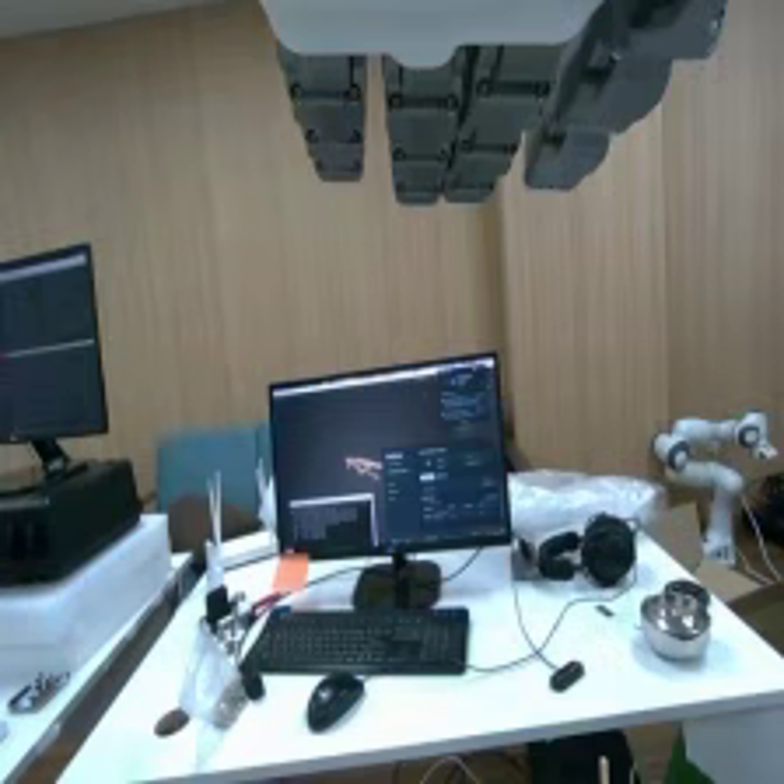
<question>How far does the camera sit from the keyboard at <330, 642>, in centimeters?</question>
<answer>roughly 97.6 cm</answer>
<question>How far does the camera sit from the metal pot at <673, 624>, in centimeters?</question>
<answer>roughly 83.8 cm</answer>
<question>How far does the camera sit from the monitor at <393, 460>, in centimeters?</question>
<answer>roughly 111.0 cm</answer>
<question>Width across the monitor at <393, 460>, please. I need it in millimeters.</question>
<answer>roughly 525 mm</answer>
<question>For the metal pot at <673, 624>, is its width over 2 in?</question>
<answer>yep</answer>
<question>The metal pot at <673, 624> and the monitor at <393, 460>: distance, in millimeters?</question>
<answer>roughly 596 mm</answer>
